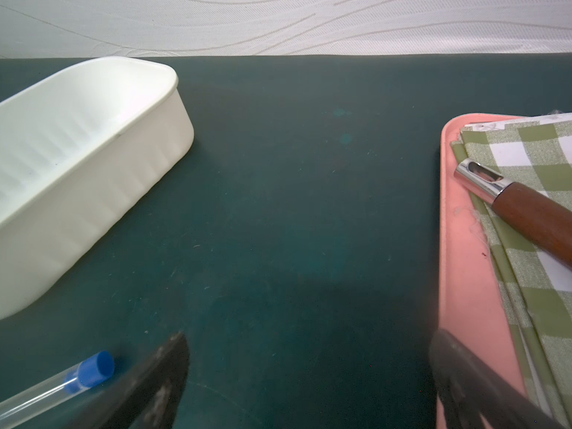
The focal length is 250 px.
My fingers vs the small blue cap near (94,371): how far apart, left to right (centimetres)? Answer in JSON. Positive means left.
Answer:
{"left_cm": 12.4}
Is the tool tip left of the pink tray near (471,311)? Answer in JSON.
Answer:
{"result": true}
To line the tool tip up with the small blue cap near (94,371), do you move up or down in the image? Answer in JSON.
Answer:
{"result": "down"}
